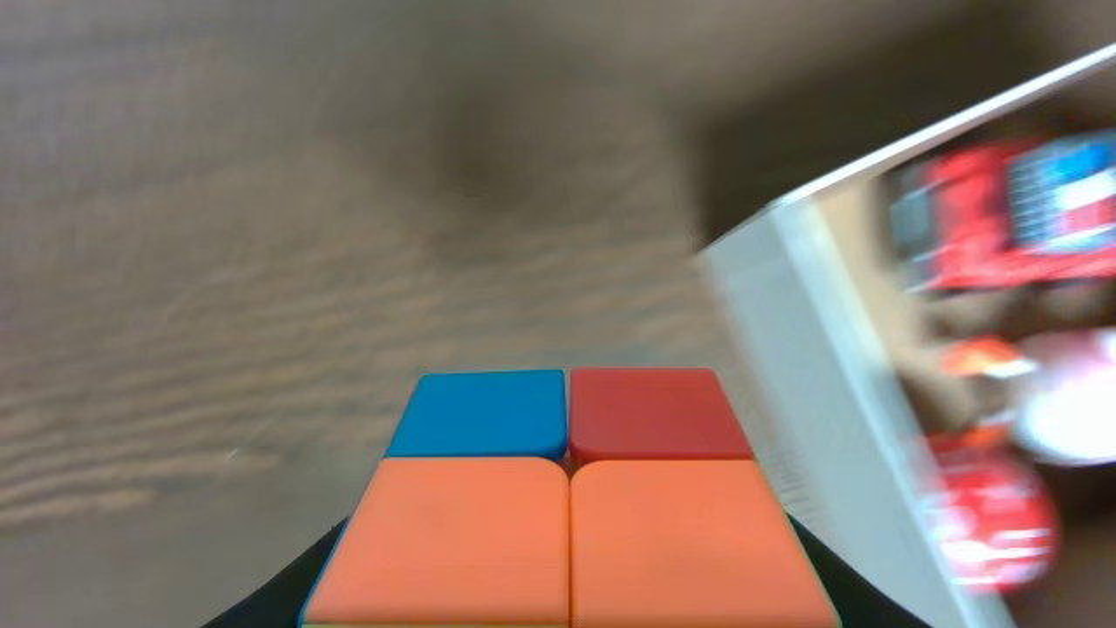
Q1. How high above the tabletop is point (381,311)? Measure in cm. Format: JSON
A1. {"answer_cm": 0.0}

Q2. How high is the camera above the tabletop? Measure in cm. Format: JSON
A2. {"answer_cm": 26.9}

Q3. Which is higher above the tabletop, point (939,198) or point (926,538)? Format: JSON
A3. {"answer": "point (926,538)"}

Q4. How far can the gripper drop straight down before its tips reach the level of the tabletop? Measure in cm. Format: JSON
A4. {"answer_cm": 17.2}

